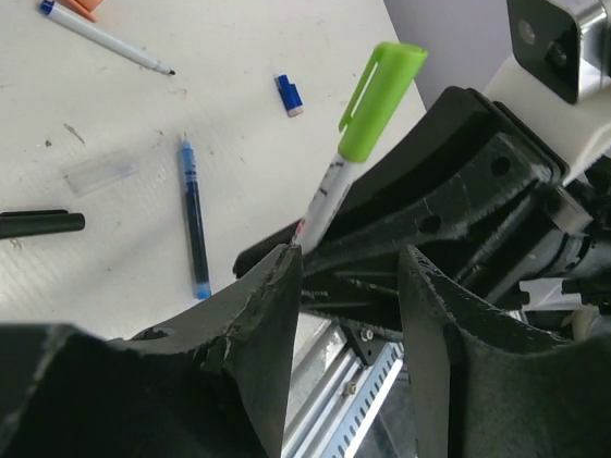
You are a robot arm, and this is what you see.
Prompt: Would the blue cap at <47, 5> lead if the blue cap at <47, 5> and the light green pen cap at <393, 66> got reeled in toward the camera together?
Response: no

Prompt: Suppose something hits the light green pen cap at <393, 66> on the side opposite the blue cap at <47, 5>. Does the light green pen cap at <393, 66> move left or right in the image?
Response: left

Prompt: A shout from the camera bounces off each object. Which of the light green pen cap at <393, 66> or the blue cap at <47, 5> sends its echo back slower?
Response: the blue cap

Prompt: A tight bounding box around the blue cap at <47, 5> must grow to also include the light green pen cap at <393, 66>. Which side edge has to be pushed outward, the right or left one?
Response: right

